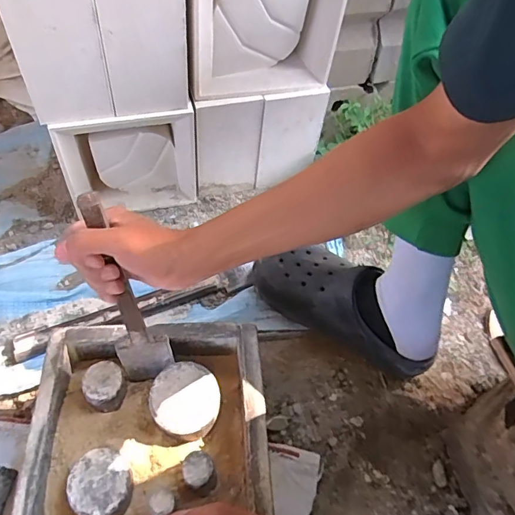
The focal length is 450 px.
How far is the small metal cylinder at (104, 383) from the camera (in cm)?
49.6
